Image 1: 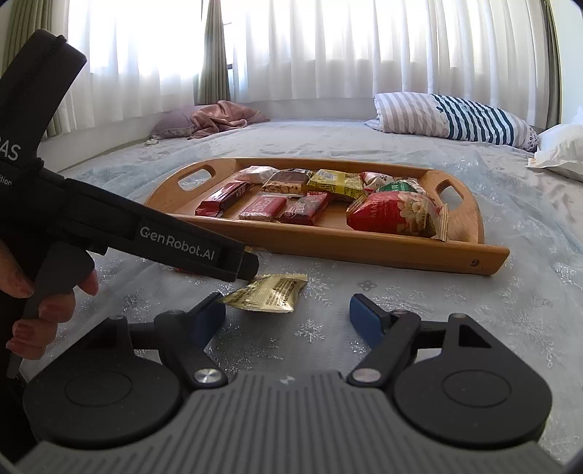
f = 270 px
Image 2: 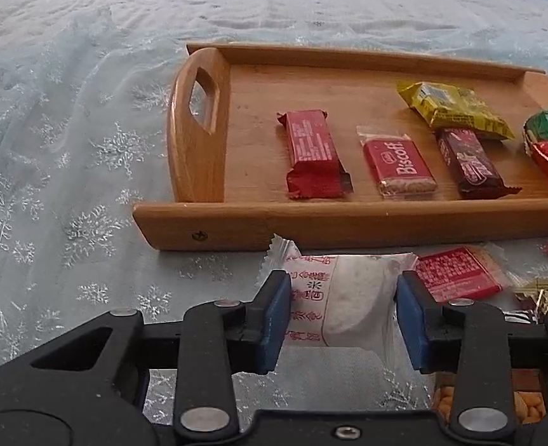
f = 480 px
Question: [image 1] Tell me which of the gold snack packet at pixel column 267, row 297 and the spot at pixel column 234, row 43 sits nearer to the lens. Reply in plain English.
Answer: In the comparison between the gold snack packet at pixel column 267, row 297 and the spot at pixel column 234, row 43, the closer to the camera is the gold snack packet at pixel column 267, row 297.

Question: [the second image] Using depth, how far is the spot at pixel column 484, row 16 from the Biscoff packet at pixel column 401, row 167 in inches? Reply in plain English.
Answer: The segment joining the spot at pixel column 484, row 16 and the Biscoff packet at pixel column 401, row 167 has a length of 26.9in.

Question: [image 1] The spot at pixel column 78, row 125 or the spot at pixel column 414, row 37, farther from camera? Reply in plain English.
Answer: Between the spot at pixel column 78, row 125 and the spot at pixel column 414, row 37, the greater distance from the camera belongs to the spot at pixel column 414, row 37.

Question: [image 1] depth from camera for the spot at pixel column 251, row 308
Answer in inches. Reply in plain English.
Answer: The distance from the camera to the spot at pixel column 251, row 308 is 4.8in.

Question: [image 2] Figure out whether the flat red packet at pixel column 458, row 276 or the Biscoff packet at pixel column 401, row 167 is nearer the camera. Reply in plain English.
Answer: Measured from the camera, the closer of the Biscoff packet at pixel column 401, row 167 and the flat red packet at pixel column 458, row 276 is the flat red packet.

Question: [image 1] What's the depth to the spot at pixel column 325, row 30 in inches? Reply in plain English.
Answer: By my estimate, the spot at pixel column 325, row 30 is 53.0in from the camera.

